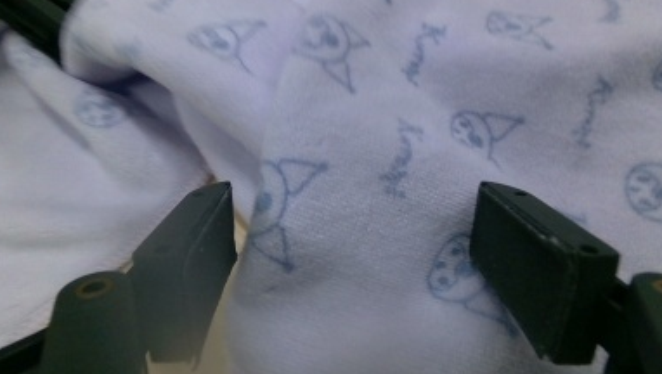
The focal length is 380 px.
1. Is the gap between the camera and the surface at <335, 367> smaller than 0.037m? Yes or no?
No
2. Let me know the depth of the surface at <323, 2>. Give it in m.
0.138m
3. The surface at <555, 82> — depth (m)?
0.132m
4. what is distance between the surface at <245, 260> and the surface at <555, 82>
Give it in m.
0.120m
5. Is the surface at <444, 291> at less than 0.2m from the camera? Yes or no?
Yes
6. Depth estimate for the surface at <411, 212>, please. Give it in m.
0.107m
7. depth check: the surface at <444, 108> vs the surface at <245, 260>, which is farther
The surface at <444, 108>
